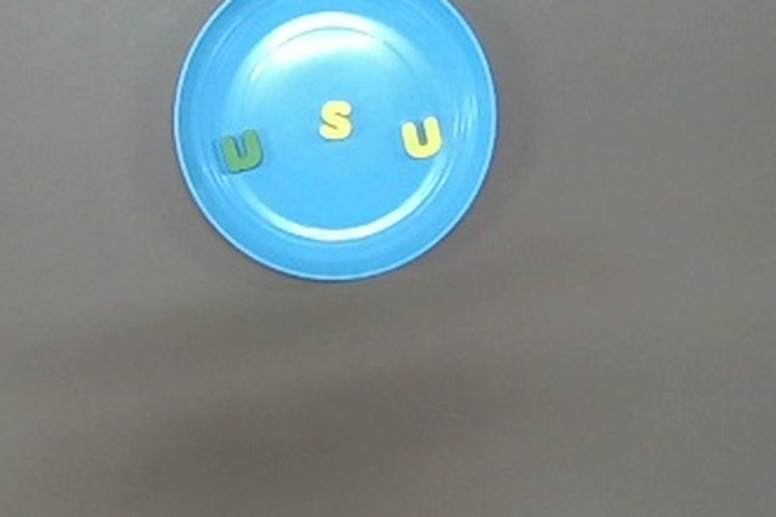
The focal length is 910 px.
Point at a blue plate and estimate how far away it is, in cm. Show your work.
Position in the image: (335, 99)
Edges: (175, 118), (494, 118)
Span in pixels = 494 - 175 = 319 px
True span ≈ 19.7 cm
Depth = focal length · true span / span in pixels = 910 · 19.7 / 319 = 56.2 cm
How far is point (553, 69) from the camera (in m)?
0.580
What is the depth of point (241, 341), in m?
0.610
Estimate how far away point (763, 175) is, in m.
0.593
